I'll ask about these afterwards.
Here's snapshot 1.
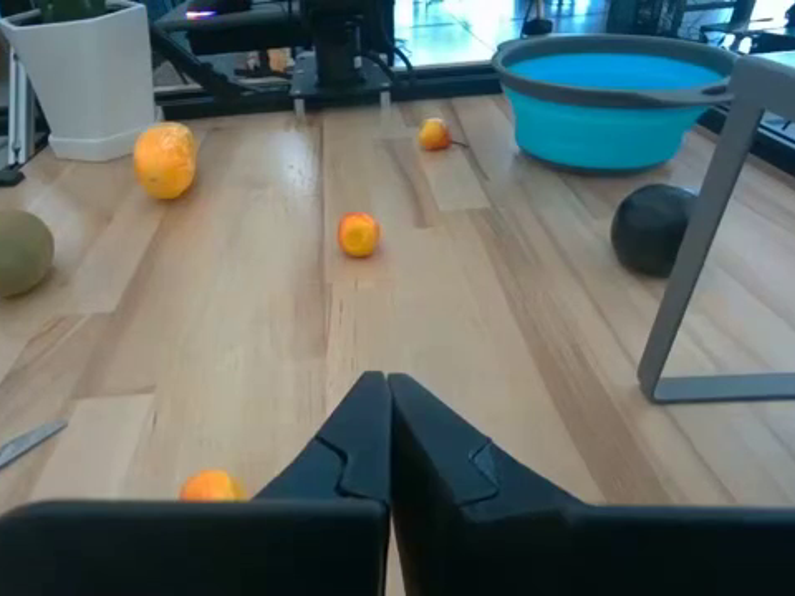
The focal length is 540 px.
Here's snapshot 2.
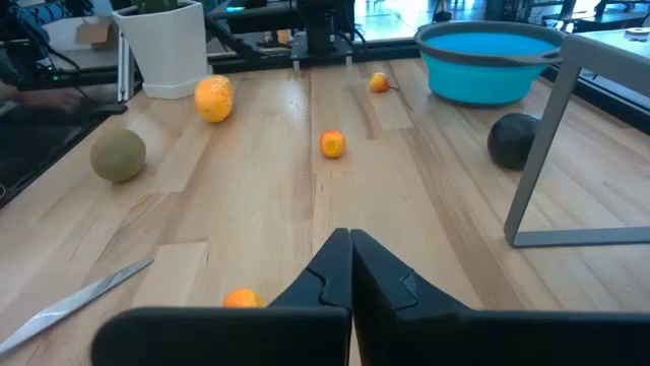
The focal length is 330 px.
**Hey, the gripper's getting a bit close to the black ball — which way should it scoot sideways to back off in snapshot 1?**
left

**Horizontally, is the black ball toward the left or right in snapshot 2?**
right

